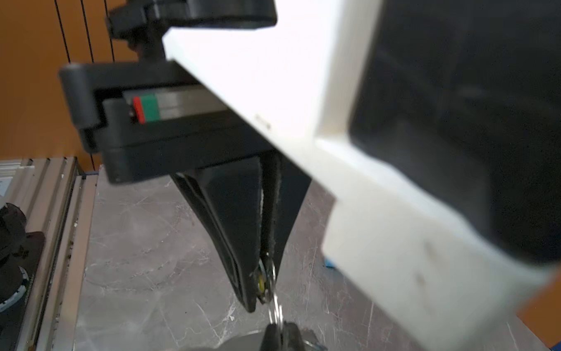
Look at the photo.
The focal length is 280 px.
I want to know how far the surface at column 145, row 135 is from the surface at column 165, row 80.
Approximately 15mm.
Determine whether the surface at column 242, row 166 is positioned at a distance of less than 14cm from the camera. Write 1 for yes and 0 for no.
1
